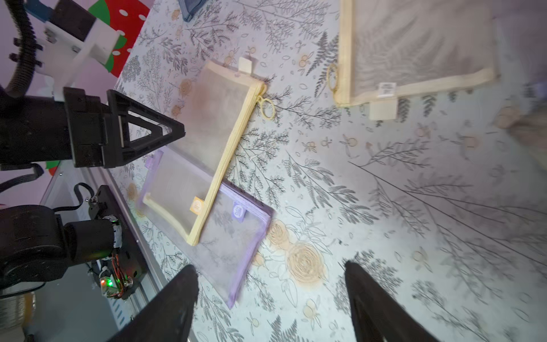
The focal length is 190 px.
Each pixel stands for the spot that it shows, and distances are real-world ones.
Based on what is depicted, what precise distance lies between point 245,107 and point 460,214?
0.754 ft

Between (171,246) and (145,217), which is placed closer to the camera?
(171,246)

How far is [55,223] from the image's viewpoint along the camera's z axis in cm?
26.5

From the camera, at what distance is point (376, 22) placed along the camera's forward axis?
19.5cm

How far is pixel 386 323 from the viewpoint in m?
0.06

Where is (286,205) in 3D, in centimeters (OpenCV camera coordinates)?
(1.9, 4.0, 21.7)

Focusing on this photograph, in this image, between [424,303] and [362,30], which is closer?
[424,303]

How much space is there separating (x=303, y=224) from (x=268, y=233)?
1.75 inches

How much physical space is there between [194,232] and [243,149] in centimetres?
12.5

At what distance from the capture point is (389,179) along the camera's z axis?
0.18m

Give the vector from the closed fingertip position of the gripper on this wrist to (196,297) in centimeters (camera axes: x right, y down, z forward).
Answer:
(-3.8, 1.1, 0.2)

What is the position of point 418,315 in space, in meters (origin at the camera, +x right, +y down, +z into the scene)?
(0.123, 0.114, 0.158)

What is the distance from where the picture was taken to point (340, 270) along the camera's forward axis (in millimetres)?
186

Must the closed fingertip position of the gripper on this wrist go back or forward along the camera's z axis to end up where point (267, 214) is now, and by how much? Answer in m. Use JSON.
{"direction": "forward", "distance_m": 0.127}

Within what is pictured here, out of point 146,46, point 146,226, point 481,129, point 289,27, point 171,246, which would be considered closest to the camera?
point 481,129

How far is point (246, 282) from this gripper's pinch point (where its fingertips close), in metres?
0.16

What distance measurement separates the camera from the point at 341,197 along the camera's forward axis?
193mm

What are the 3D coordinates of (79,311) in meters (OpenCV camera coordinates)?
(-0.375, 0.264, 0.376)

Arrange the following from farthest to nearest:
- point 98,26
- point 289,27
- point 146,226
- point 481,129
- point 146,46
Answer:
point 146,46, point 146,226, point 289,27, point 98,26, point 481,129

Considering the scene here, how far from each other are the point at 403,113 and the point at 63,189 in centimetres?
69.0

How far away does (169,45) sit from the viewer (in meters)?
0.34

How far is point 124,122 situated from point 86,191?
34.1cm

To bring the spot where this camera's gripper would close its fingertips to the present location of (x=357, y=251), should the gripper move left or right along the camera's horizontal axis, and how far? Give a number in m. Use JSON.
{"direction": "right", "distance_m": 0.082}

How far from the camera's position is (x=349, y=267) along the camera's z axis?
94 millimetres

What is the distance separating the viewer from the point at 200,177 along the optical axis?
27.8 centimetres

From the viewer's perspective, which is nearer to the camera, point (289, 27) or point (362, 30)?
point (362, 30)

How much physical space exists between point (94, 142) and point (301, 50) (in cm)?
23.3
